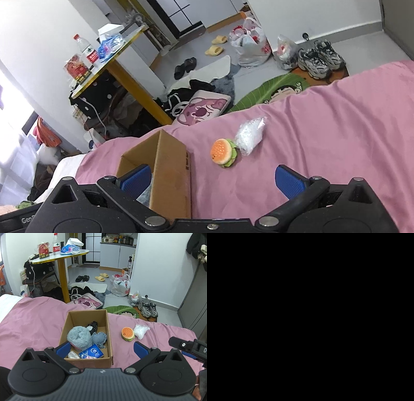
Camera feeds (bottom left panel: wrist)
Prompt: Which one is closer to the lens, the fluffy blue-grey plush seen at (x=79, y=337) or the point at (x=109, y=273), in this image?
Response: Looks like the fluffy blue-grey plush seen at (x=79, y=337).

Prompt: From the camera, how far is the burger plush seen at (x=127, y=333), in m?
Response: Estimated at 0.365 metres.

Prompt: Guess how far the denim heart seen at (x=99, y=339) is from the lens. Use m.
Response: The camera is 0.335 metres from the denim heart seen at (x=99, y=339).

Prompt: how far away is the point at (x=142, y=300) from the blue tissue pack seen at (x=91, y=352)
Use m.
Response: Approximately 1.088 metres.

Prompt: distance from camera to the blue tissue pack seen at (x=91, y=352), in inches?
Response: It's about 11.8 inches away.

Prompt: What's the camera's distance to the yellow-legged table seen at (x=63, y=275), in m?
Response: The camera is 0.839 metres from the yellow-legged table seen at (x=63, y=275).

